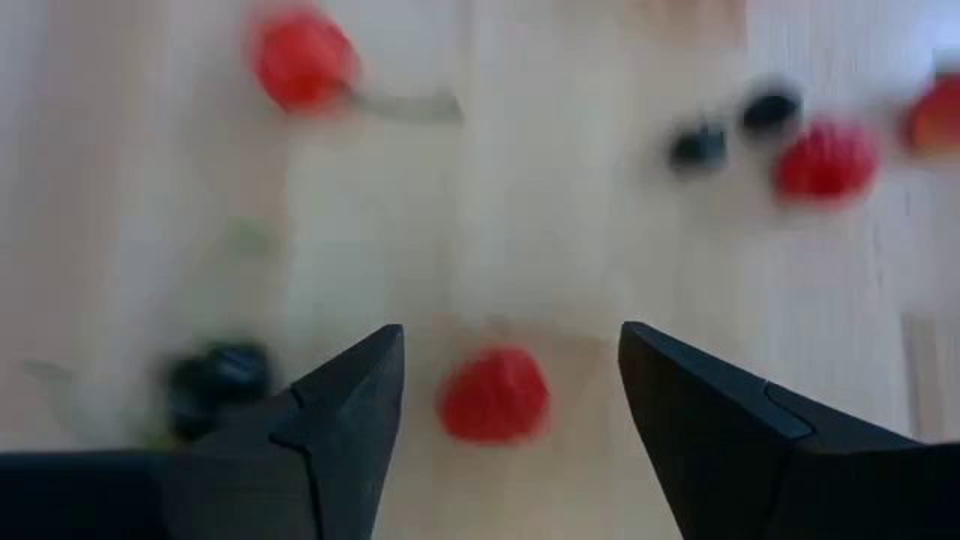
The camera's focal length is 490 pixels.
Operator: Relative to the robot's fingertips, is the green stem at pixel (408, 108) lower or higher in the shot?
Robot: higher
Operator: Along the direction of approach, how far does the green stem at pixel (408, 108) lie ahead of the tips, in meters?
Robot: 0.054
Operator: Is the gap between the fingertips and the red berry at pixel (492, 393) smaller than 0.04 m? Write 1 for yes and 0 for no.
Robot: 1
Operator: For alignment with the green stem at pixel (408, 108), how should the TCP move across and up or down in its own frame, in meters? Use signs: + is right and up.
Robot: (-0.031, 0.049)
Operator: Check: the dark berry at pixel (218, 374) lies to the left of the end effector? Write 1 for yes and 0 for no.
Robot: 1
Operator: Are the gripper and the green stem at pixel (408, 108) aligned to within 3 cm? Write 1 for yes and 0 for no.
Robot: 0
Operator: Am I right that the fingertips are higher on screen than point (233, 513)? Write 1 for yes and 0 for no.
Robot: 1
